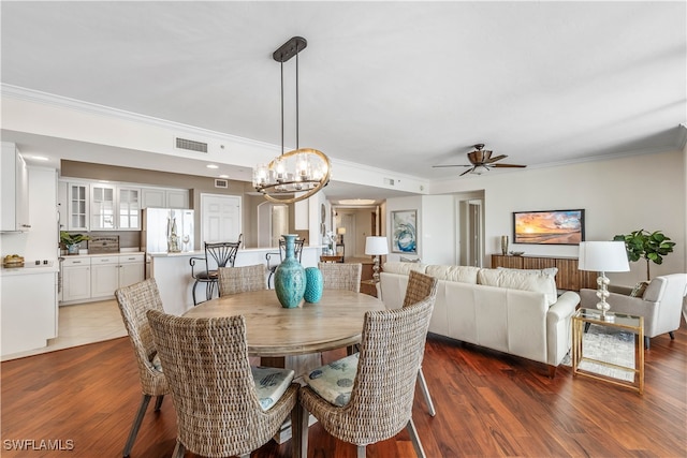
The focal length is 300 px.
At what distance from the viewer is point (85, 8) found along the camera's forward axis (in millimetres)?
1648

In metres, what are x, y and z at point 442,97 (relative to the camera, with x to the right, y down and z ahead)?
(0.94, -1.24, 2.84)

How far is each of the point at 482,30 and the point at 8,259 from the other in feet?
16.7

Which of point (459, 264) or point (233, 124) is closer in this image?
point (233, 124)

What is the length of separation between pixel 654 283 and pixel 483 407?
2546mm

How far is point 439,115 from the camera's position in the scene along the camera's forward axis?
10.8 ft

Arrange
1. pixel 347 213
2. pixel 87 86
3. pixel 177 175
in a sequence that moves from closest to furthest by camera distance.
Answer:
pixel 87 86
pixel 177 175
pixel 347 213

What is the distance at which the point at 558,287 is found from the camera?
549 cm

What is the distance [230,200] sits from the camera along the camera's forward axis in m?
6.98

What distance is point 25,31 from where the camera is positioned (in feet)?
6.02

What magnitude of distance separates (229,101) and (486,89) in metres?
2.39

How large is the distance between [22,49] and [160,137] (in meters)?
1.36

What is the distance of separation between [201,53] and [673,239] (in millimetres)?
6714

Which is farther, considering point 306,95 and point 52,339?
point 52,339

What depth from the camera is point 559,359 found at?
2584 millimetres

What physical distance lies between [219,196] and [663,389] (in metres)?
7.20

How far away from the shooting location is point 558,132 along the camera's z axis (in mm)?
3936

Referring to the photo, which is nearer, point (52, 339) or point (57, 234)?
point (52, 339)

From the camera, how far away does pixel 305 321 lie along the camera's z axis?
71.0 inches

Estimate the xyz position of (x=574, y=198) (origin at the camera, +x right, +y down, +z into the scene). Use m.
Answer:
(4.29, -0.56, 5.59)

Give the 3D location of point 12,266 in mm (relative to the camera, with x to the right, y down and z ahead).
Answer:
(-3687, 418, 3354)

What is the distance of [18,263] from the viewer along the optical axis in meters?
3.43

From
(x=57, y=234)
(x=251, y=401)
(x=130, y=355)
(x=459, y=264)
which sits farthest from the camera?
(x=459, y=264)
